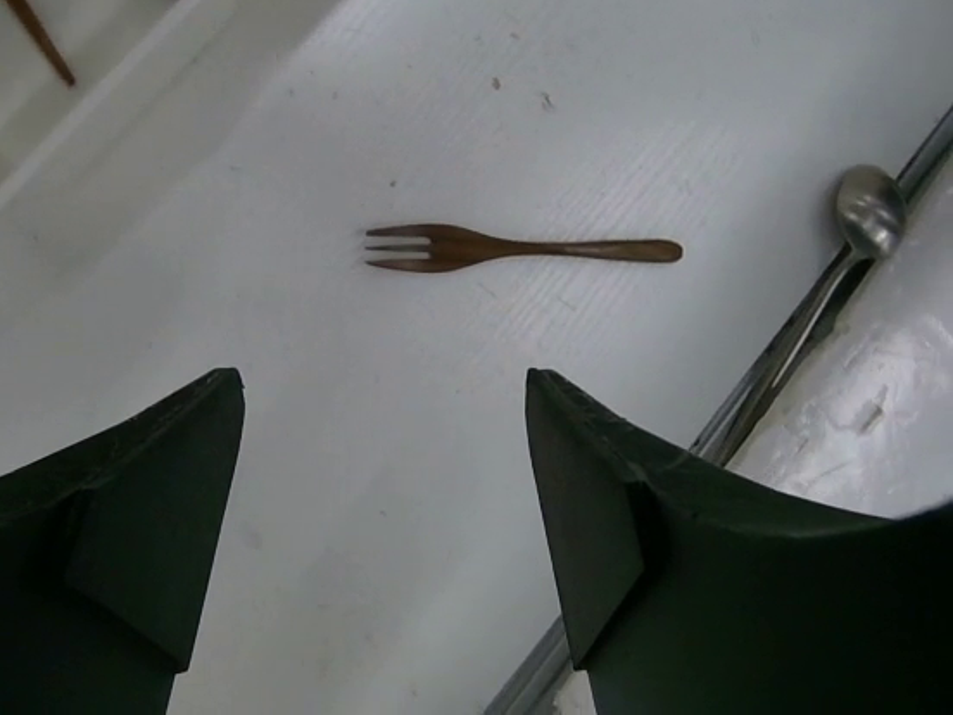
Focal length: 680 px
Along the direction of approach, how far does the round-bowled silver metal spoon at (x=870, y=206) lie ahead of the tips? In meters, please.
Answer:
0.190 m
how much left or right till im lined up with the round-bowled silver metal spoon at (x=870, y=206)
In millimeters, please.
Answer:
Right 260 mm
